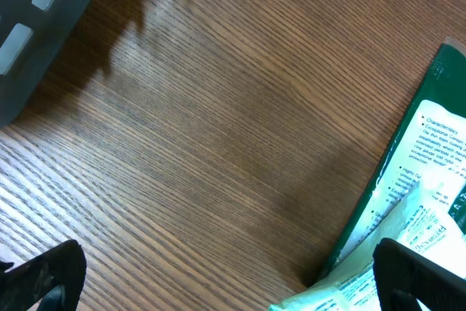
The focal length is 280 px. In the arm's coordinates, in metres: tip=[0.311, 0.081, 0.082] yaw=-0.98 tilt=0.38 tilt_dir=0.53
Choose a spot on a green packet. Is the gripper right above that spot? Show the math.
Green packet: pixel (446, 137)
Going straight down, the gripper lands at: (226, 196)
Gap right in the picture ≈ 0.139 m
Gap up in the picture ≈ 0.040 m
Picture right, in the arm's axes = (cos(yaw), sin(yaw)) = (cos(-0.98), sin(-0.98)) = (0.557, -0.830)
Picture up, in the arm's axes = (-sin(yaw), cos(yaw)) = (0.830, 0.557)
Move = gap right × picture right + gap up × picture up = 0.139 × (0.557, -0.830) + 0.040 × (0.830, 0.557) = (0.111, -0.093) m
New position = tip + move = (0.311, 0.081) + (0.111, -0.093) = (0.422, -0.012) m
Length of the move = √(0.111² + (-0.093)²) = 0.145 m
Lined up (within 0.02 m)? 0.145 ≥ 0.02, so no
